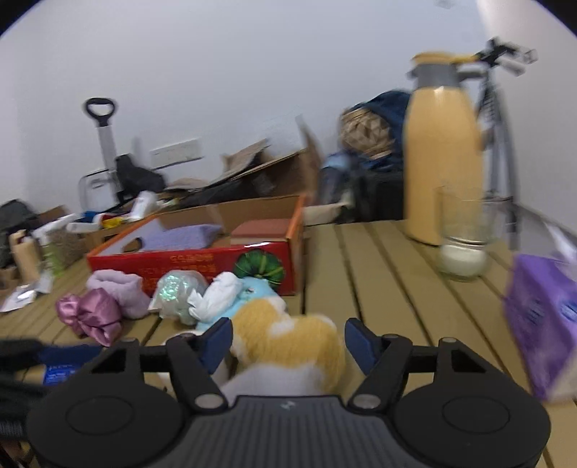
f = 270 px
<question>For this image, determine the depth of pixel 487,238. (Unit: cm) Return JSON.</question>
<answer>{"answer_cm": 25.3}</answer>
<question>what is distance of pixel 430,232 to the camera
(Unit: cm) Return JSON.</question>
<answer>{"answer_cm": 37.4}</answer>
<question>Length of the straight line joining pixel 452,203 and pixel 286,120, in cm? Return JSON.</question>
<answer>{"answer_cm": 85.7}</answer>
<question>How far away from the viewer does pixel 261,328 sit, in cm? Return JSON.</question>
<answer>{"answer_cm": 18.8}</answer>
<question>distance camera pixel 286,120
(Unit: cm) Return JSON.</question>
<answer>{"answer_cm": 94.7}</answer>
